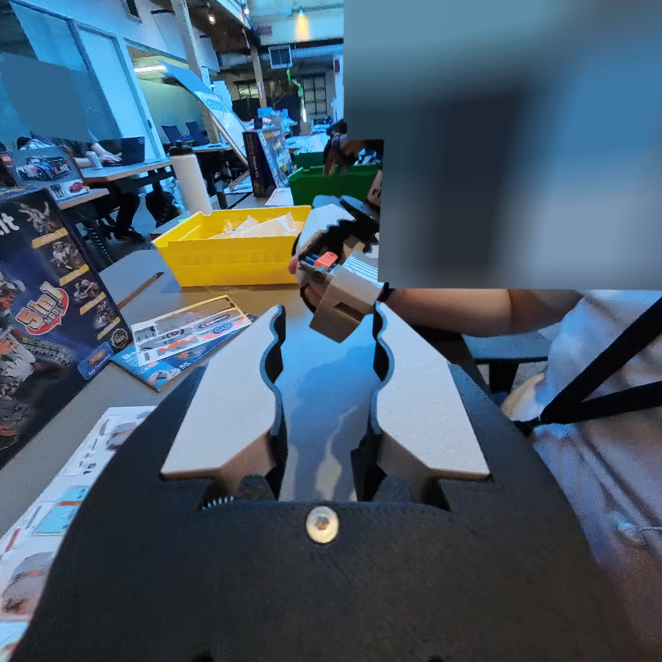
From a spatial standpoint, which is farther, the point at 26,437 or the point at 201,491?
the point at 26,437

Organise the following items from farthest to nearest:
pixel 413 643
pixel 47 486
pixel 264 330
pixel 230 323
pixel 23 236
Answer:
pixel 230 323 → pixel 23 236 → pixel 47 486 → pixel 264 330 → pixel 413 643

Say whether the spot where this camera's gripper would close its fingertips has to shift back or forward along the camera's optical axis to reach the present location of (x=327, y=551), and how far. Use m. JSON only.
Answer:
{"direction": "back", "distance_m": 0.106}

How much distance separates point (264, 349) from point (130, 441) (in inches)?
1.80

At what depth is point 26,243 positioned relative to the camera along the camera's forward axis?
0.301m

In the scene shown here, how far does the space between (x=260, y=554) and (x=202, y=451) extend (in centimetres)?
2.9

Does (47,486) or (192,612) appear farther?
(47,486)

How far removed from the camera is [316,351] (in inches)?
15.84

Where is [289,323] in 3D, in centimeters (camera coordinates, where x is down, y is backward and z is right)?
(-1.3, -46.3, -7.0)

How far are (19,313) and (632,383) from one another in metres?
0.567

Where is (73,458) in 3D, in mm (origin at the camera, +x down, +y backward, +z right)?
(133, -289, -268)

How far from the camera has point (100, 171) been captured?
2126mm

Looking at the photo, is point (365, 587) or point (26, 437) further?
point (26, 437)

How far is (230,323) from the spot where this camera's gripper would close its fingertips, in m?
0.357

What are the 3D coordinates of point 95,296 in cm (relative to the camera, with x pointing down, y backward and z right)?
(-4.8, -38.2, -32.4)

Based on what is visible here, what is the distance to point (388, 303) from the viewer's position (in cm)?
35.7

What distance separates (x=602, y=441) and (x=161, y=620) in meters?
0.306

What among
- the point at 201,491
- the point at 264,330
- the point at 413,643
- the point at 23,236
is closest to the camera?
the point at 413,643

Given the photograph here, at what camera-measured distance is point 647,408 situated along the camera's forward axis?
7.61 inches

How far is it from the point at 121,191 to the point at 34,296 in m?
2.387

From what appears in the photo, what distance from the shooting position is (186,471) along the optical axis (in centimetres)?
6.3

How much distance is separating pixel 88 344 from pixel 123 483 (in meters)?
0.424

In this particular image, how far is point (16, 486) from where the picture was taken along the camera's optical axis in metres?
0.273

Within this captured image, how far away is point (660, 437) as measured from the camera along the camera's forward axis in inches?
7.34

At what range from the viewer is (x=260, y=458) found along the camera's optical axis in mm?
70

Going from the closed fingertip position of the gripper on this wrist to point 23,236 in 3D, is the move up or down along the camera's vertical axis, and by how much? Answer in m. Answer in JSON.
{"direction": "up", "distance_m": 0.088}

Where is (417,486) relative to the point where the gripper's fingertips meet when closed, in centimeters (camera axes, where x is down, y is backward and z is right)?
(5.1, 8.8, 2.1)
